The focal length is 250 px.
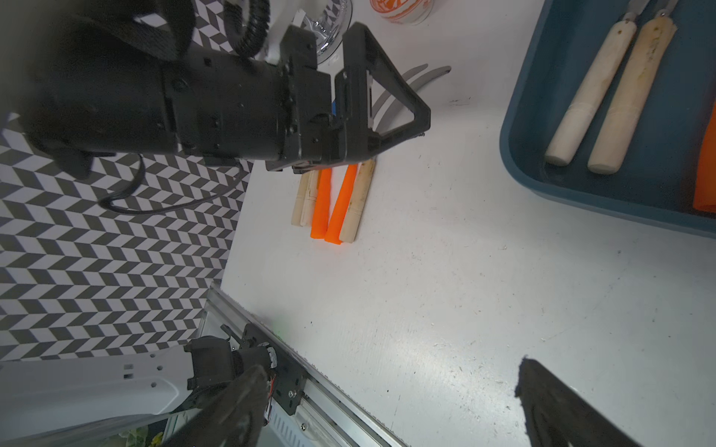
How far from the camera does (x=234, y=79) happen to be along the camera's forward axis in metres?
0.14

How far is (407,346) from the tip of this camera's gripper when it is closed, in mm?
249

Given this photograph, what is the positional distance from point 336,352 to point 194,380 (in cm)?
19.1

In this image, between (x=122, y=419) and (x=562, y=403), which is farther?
(x=122, y=419)

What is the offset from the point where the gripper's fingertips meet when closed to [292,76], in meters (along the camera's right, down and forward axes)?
(-0.046, -0.130, 0.046)

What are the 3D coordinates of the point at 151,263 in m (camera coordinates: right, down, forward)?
(-0.473, 0.073, 0.552)

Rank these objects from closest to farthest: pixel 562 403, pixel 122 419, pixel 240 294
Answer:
pixel 562 403, pixel 122 419, pixel 240 294

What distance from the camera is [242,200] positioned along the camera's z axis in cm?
64.1

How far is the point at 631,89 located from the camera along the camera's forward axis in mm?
224

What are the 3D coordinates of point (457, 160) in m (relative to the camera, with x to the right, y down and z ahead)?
(0.118, -0.082, 0.324)

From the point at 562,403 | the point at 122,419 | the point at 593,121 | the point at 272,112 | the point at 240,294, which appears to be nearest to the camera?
the point at 562,403

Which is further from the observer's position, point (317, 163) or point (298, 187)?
point (298, 187)

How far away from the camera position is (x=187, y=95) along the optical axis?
132 mm

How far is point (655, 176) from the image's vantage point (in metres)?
0.22

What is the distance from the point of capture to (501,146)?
0.758 feet

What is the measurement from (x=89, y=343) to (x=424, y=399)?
0.69 meters

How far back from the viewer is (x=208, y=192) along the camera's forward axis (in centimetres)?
58.0

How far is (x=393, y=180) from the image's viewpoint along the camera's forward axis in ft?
1.22

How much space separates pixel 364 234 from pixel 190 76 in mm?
282

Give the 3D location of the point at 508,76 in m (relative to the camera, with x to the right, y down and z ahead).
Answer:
(0.174, -0.174, 0.307)

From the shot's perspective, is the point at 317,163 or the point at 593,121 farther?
the point at 593,121

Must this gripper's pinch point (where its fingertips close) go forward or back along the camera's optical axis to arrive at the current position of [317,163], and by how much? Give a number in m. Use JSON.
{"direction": "forward", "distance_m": 0.060}

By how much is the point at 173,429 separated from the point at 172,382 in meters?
0.38

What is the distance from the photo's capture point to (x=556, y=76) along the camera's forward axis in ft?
0.86

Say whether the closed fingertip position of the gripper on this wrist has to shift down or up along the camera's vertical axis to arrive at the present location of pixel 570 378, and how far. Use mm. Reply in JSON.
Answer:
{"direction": "down", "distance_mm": 79}

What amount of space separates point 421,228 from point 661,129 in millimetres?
233

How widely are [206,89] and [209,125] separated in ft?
0.06
